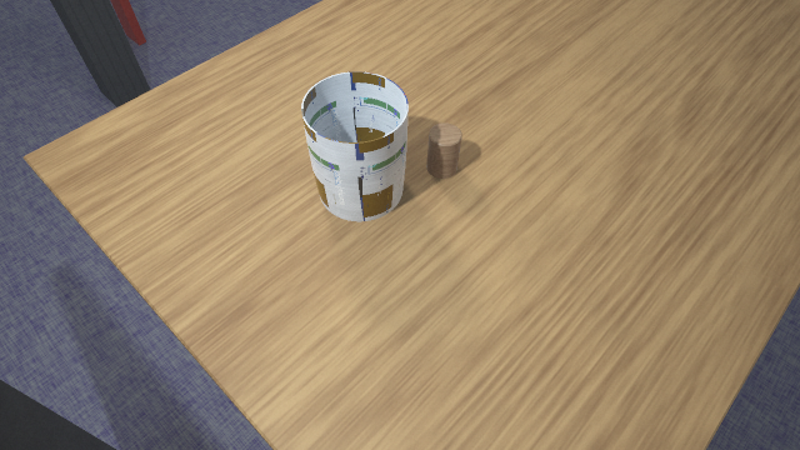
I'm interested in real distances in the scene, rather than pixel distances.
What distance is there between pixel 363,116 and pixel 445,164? about 3.9 inches
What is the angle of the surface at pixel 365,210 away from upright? about 3 deg
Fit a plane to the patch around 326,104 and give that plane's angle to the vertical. about 0 deg
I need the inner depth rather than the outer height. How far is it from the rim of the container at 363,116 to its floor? about 4.2 inches
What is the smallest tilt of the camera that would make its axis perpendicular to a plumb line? about 54 deg
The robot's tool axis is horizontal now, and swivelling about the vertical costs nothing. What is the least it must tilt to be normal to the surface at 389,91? about 0 deg
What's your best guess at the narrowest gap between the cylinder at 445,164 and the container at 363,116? about 1.1 inches
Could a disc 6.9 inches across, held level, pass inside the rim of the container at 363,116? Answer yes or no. no
